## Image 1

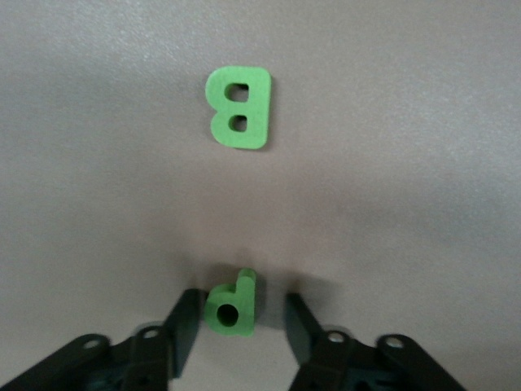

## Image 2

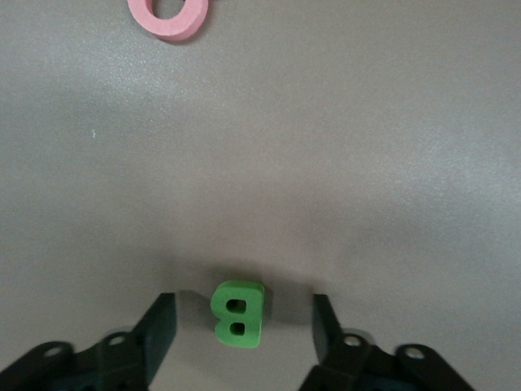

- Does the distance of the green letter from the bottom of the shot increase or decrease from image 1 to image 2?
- Decrease.
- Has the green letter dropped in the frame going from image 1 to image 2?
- Yes.
